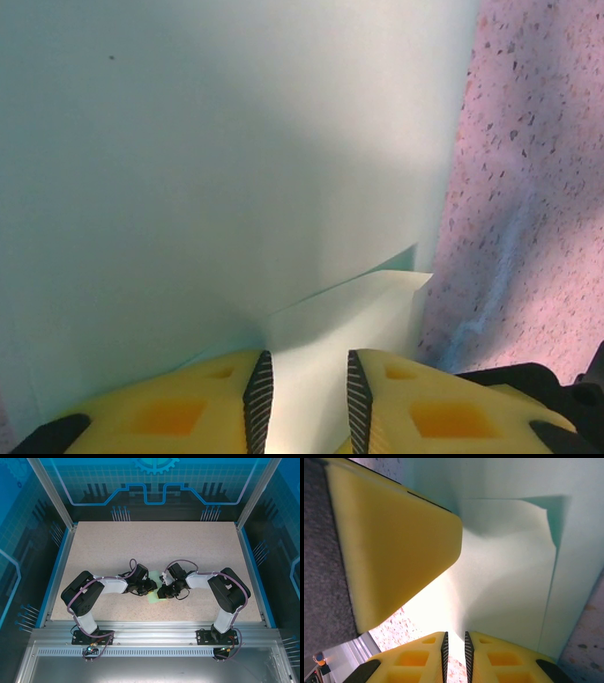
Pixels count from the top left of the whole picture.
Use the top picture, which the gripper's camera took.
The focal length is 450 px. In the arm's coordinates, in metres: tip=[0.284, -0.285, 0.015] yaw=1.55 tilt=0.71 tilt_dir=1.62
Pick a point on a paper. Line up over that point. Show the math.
Paper: at (197, 134)
Where the gripper would land: (288, 352)
Offset right in the image ≈ -0.017 m
Offset up in the image ≈ 0.051 m
Image right, in the arm's axes = (cos(yaw), sin(yaw)) = (cos(1.55), sin(1.55)) = (0.021, 1.000)
Image up, in the arm's axes = (-sin(yaw), cos(yaw)) = (-1.000, 0.021)
Move = offset right × image right + offset up × image up = -0.017 × (0.021, 1.000) + 0.051 × (-1.000, 0.021) = (-0.051, -0.016) m
Target = tip + move = (0.284, -0.285) + (-0.051, -0.016) = (0.233, -0.301) m
Length of the move = √((-0.051)² + (-0.016)²) = 0.053 m
Lined up before the move (within 0.02 m)? 0.053 ≥ 0.02, so no
